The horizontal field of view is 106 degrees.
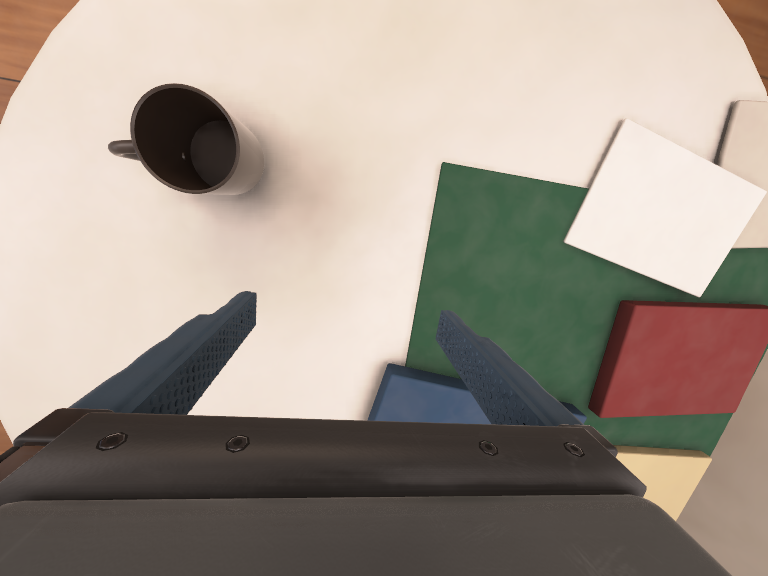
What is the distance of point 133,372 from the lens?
0.096 meters

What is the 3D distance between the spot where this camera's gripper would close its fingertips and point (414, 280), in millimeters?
210

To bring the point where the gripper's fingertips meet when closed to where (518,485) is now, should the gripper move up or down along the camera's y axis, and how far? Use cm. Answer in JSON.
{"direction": "down", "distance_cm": 2.2}

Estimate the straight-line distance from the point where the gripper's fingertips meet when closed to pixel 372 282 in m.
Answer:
0.192

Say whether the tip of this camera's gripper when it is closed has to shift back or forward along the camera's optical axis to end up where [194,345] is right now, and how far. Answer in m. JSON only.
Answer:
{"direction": "back", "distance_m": 0.087}

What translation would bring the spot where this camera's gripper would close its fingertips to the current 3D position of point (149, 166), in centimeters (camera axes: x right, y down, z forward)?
(-17.6, -12.4, 3.8)

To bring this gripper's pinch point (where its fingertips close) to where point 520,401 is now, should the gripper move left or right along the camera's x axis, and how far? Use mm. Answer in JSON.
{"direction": "right", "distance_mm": 78}

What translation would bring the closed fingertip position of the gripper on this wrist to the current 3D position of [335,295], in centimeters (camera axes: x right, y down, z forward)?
(-4.3, -1.1, 18.8)

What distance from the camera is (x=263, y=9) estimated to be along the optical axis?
0.299 m

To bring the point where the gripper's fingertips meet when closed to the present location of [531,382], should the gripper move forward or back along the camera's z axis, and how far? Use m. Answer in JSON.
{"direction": "back", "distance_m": 0.079}

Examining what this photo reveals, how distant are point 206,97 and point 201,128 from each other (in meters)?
0.096

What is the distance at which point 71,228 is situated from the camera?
13.00 inches

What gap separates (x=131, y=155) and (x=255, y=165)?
108mm

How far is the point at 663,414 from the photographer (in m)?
0.495

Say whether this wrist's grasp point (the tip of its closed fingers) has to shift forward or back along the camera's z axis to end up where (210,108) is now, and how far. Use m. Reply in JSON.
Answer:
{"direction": "forward", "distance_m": 0.070}

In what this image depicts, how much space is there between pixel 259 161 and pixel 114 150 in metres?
0.118

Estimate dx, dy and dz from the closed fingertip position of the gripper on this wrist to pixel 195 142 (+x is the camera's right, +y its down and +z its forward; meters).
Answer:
(-0.183, -0.180, 0.110)

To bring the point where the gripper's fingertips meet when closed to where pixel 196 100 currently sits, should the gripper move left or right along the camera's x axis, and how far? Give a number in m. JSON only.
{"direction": "left", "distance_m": 0.144}

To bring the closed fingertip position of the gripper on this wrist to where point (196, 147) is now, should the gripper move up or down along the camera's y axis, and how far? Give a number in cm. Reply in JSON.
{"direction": "up", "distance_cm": 17.5}

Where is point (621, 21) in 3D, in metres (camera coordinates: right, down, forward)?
(0.286, -0.321, 0.347)
